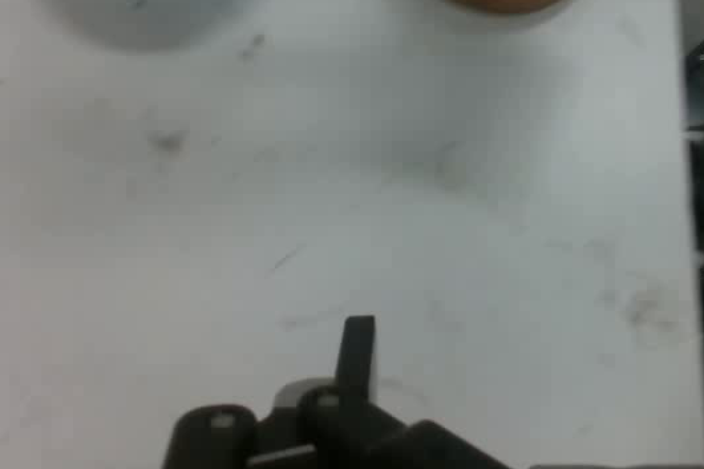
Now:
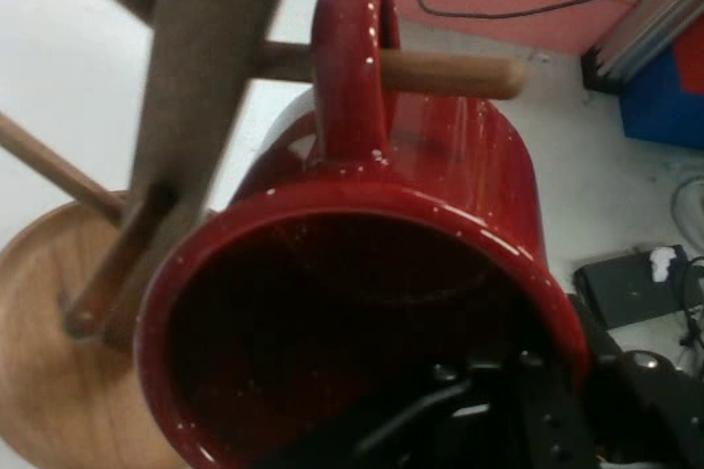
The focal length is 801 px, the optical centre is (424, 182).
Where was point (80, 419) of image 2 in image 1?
out of view
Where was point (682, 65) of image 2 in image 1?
out of view
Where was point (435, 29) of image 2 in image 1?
out of view
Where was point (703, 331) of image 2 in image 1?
out of view
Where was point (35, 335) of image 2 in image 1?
out of view
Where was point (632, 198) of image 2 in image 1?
out of view
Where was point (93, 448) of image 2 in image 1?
out of view
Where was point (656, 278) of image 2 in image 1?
out of view
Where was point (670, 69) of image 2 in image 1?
out of view
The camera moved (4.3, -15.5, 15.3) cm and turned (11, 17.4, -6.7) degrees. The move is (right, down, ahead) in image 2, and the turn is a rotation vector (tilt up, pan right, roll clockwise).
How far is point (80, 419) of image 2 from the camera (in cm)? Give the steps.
In image 1: out of view, so can't triangulate
Depth by eye: about 38.6 cm
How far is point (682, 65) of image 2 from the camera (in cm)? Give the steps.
In image 1: out of view, so can't triangulate
Depth by eye: about 129.2 cm
